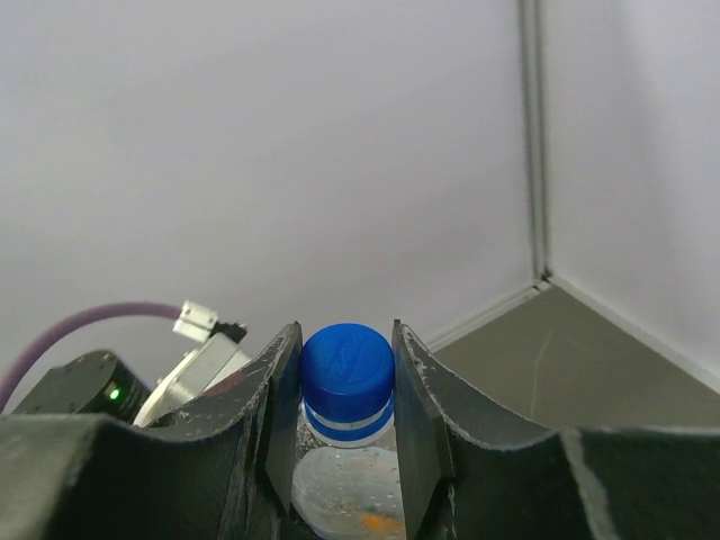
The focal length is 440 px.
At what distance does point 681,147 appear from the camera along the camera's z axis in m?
0.56

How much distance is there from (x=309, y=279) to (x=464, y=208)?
1.008 ft

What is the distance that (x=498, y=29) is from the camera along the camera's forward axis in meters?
0.66

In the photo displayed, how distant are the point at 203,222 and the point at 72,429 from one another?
0.64 meters

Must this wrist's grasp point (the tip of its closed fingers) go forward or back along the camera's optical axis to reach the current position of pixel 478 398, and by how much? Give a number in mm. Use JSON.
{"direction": "back", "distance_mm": 61}

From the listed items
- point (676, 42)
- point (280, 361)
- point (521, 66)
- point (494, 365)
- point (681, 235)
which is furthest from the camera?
point (494, 365)

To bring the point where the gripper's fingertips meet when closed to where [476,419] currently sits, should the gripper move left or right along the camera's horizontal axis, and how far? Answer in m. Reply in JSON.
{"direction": "right", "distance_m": 0.024}

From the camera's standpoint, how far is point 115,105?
521mm

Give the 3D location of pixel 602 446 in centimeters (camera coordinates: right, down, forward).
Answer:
(1.9, 1.3, 3.4)

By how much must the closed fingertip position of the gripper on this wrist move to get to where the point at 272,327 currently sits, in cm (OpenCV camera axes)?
(-14.7, 7.4, 61.7)

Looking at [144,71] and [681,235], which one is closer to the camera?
[144,71]

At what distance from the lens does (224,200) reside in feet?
2.05

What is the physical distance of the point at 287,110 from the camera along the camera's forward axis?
1.970ft

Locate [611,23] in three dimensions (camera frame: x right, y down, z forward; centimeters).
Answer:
(33.1, -33.0, 57.4)

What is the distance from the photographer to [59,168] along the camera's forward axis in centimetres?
53.0

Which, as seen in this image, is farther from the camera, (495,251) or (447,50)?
(495,251)

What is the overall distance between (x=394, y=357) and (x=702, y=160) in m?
0.61

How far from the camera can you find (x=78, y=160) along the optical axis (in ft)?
1.75

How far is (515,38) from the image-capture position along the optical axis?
2.228ft

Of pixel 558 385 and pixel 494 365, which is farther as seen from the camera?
pixel 494 365

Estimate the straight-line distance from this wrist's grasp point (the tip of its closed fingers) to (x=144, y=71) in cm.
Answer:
51.4

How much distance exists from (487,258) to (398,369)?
79.7 centimetres

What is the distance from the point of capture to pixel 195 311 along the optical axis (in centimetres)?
23.1

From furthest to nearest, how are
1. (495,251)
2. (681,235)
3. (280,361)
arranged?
1. (495,251)
2. (681,235)
3. (280,361)

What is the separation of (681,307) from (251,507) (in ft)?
2.59

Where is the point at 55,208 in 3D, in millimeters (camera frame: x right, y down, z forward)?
(-384, -82, 550)

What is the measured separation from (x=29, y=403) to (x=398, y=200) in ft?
1.93
